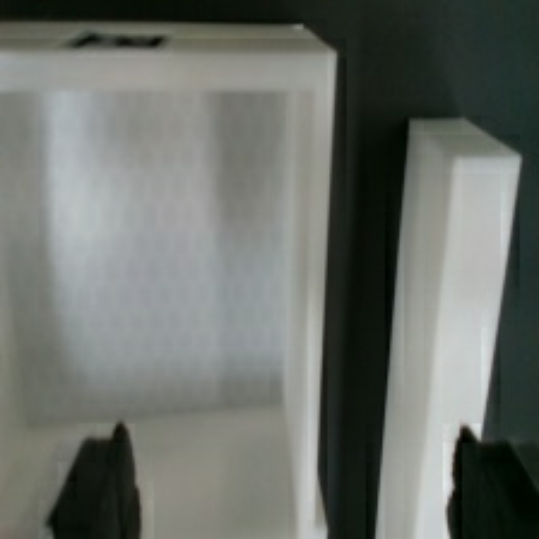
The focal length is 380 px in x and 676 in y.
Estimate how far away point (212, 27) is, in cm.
12.0
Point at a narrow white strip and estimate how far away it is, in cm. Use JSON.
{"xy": [458, 314], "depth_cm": 11.9}
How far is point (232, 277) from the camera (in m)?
0.139
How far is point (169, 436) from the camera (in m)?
0.139
